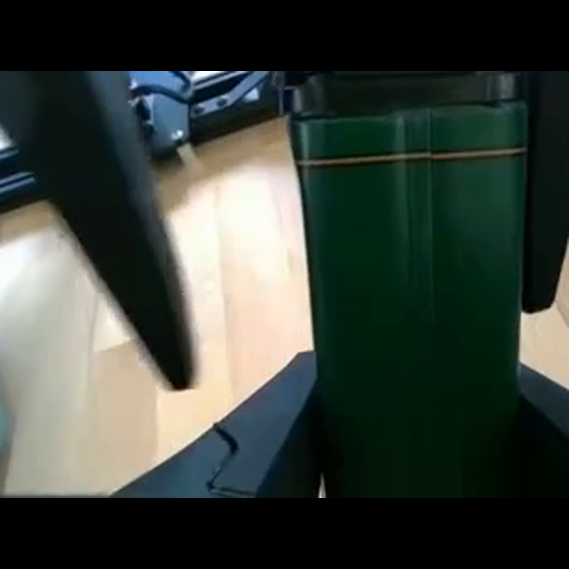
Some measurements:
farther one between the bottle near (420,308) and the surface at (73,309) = the surface at (73,309)
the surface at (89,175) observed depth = 3.0 in
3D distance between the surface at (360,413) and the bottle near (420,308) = 0.7 in
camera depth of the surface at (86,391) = 15.3 in
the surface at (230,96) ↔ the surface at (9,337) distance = 10.1 in
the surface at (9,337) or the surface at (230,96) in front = the surface at (9,337)
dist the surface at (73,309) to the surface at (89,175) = 15.2 in
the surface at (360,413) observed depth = 3.2 in
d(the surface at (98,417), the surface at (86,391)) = 1.0 in
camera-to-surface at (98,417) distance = 14.7 in
